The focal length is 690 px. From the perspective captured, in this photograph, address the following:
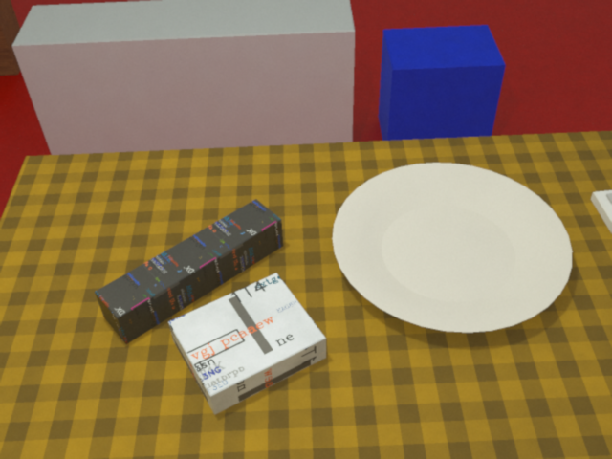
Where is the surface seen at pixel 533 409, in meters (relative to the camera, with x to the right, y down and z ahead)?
(0.189, 0.150, 0.577)

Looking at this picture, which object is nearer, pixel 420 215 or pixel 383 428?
pixel 383 428

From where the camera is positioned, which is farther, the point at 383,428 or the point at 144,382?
the point at 144,382

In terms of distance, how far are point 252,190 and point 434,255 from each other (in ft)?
0.716

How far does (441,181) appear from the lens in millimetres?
762

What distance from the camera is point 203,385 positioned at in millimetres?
575

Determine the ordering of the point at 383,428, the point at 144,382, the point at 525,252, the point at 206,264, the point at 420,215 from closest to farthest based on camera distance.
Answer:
the point at 383,428 → the point at 144,382 → the point at 206,264 → the point at 525,252 → the point at 420,215

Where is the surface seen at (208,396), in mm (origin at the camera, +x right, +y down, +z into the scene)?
(-79, 137, 568)

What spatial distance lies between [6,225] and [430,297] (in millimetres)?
459

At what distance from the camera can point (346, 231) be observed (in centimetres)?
70.5

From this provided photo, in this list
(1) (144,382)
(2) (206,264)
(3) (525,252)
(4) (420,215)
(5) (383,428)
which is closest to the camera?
(5) (383,428)

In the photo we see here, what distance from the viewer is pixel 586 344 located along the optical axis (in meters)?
0.622

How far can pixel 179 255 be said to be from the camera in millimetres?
658

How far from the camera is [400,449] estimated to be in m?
0.555

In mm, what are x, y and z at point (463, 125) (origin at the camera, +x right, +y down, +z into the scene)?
(474, -313, 2093)

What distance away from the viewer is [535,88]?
2434 millimetres

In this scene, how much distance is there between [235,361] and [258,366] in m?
0.020

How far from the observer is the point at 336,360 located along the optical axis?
2.024 ft

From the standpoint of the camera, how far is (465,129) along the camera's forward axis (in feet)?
6.900

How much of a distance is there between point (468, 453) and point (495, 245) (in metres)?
0.233

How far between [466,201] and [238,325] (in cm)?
29.4

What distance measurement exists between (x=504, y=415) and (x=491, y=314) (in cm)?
9.6
